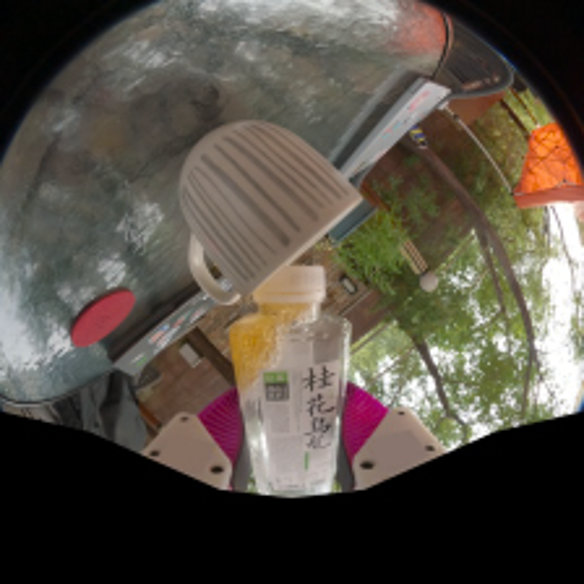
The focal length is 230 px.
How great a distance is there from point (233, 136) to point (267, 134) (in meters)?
0.02

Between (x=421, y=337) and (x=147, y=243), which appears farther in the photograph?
(x=421, y=337)

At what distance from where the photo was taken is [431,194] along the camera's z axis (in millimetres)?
2484

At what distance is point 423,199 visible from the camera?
2451 mm

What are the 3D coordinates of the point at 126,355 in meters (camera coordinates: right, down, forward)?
(-0.258, 0.101, 0.270)

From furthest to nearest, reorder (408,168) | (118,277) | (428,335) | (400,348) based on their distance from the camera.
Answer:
(400,348) > (428,335) > (408,168) > (118,277)

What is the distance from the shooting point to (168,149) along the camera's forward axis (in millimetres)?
100

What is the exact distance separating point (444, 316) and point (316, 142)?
11.104ft

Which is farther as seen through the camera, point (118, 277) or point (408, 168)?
point (408, 168)

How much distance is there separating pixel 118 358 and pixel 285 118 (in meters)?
0.37

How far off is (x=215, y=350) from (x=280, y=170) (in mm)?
3738

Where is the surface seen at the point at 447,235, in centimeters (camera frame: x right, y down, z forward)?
(211.4, -75.4, 254.1)

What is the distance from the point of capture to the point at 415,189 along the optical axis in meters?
2.52

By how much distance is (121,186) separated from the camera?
9.2 centimetres

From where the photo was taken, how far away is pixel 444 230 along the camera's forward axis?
2.53 meters

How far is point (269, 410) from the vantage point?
3.78 inches

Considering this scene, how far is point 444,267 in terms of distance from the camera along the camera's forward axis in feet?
8.59

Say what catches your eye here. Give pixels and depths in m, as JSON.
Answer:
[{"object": "white label", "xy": [288, 392], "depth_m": 0.096}, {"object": "ribbed white cup", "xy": [269, 199], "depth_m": 0.096}]
